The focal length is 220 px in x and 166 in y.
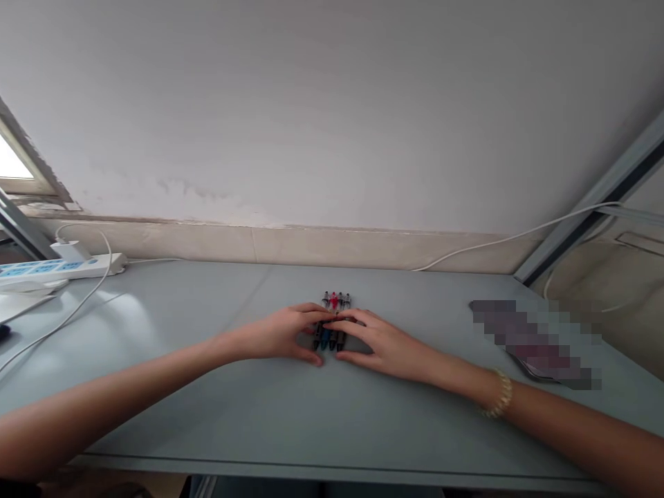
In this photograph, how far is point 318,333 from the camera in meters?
0.33

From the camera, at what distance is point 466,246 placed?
0.51 m

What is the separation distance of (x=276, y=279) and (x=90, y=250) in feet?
1.37

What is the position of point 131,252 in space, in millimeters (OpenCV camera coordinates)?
(-511, 12, 516)

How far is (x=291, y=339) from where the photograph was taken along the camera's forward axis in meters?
0.26

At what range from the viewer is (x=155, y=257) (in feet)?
1.73

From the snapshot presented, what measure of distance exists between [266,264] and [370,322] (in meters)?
0.34

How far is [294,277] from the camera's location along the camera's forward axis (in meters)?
0.56

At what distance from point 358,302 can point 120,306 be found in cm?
67.7

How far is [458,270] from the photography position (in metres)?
0.55

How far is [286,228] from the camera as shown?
46.4cm

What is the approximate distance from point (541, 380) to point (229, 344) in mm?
402

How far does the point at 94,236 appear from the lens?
0.45 meters

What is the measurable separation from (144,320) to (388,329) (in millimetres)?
751

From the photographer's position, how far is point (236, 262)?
53.4cm

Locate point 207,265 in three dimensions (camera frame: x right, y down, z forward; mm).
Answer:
(-326, 57, 544)

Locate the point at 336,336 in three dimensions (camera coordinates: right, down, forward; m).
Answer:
(0.006, 0.173, 0.324)

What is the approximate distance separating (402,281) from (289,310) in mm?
344
